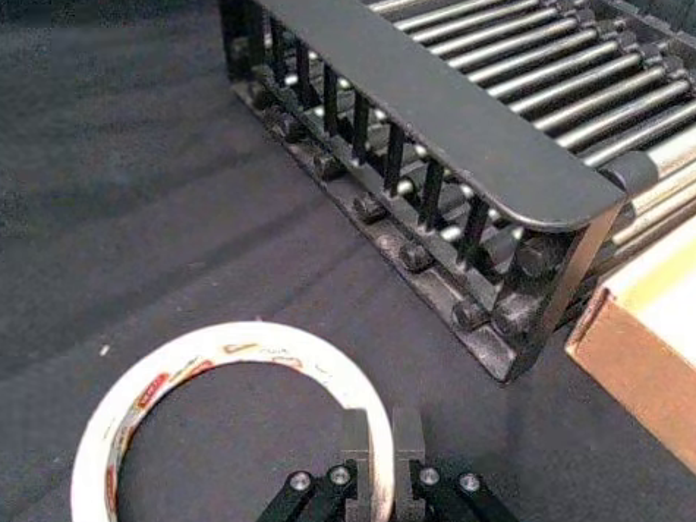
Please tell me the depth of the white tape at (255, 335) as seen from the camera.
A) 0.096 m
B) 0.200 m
B
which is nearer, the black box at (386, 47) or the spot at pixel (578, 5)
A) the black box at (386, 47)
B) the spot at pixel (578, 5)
A
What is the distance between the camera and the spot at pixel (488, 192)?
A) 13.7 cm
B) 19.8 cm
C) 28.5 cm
A
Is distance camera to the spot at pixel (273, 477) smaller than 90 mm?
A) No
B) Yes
A
